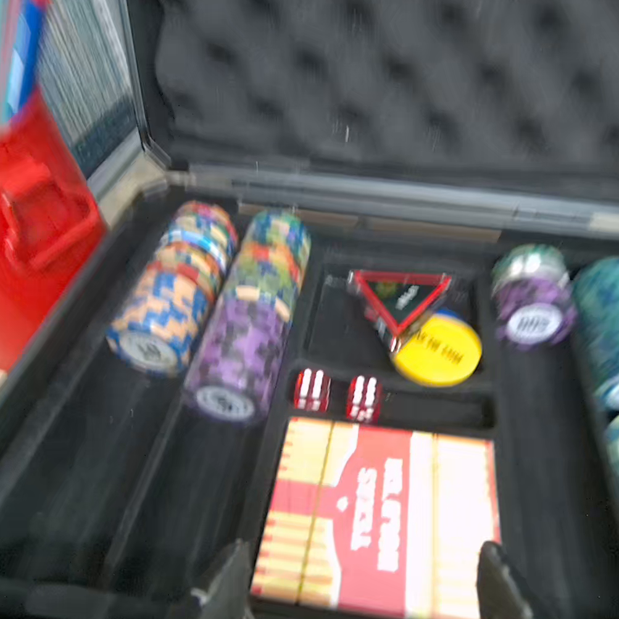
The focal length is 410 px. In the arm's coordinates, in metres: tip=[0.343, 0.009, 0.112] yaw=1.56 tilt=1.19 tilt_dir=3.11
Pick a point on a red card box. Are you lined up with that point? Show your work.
Red card box: at (380, 515)
Spot straight below the gripper: (353, 611)
Offset right in the image ~ 0.011 m
Offset up in the image ~ 0.030 m
Image right, in the arm's axes = (cos(yaw), sin(yaw)) = (cos(1.56), sin(1.56)) = (0.011, 1.000)
Image up, in the arm's axes = (-sin(yaw), cos(yaw)) = (-1.000, 0.011)
Move = offset right * image right + offset up * image up = 0.011 * (0.011, 1.000) + 0.030 * (-1.000, 0.011) = (-0.030, 0.011) m
Target = tip + move = (0.343, 0.009) + (-0.030, 0.011) = (0.313, 0.020) m
Distance to move = sqrt((-0.030)**2 + 0.011**2) = 0.032 m
Lined up (within 0.02 m)? 0.032 >= 0.02, so no
